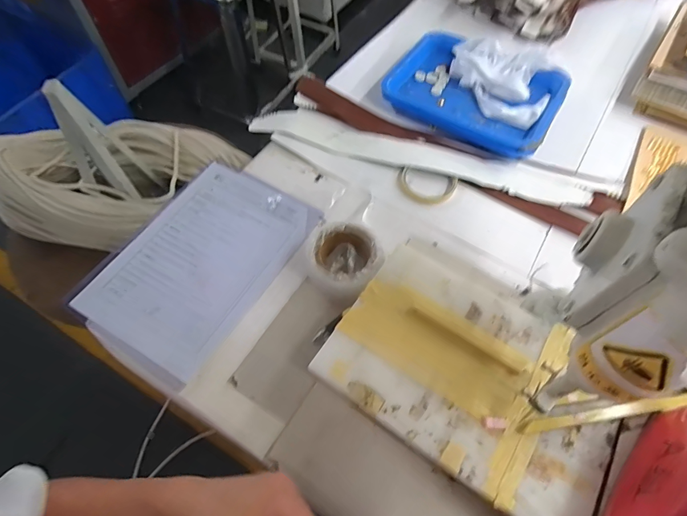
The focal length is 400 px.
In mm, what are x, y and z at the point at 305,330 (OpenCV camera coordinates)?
(-49, 93, 514)

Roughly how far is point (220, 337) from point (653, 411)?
19.22 inches

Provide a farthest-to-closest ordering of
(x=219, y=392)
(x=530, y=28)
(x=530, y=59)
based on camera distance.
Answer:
(x=530, y=28) → (x=530, y=59) → (x=219, y=392)

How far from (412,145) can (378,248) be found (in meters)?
0.23

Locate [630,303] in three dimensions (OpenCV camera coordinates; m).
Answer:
(0.172, 0.027, 0.239)

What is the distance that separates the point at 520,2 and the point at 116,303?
2.921 ft

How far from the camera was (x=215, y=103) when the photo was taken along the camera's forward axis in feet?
5.20

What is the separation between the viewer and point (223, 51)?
1515mm

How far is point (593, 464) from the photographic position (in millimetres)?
389

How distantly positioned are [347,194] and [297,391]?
0.29m

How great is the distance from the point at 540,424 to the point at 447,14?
81.5cm

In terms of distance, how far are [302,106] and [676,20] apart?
0.74 m

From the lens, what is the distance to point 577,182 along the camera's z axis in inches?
24.76

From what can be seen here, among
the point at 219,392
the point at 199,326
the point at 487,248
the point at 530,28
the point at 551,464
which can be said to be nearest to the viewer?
the point at 551,464

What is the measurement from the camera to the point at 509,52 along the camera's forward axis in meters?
0.70

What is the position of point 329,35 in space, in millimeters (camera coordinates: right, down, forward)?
(-61, -964, 1735)

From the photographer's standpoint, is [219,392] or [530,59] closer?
[219,392]

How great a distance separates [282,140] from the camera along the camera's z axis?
0.65 meters

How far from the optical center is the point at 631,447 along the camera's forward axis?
1.293ft

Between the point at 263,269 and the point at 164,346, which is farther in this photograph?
the point at 263,269

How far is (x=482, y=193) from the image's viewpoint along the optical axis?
2.039 ft

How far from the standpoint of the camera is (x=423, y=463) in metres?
0.44

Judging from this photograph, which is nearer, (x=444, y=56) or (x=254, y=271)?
(x=254, y=271)
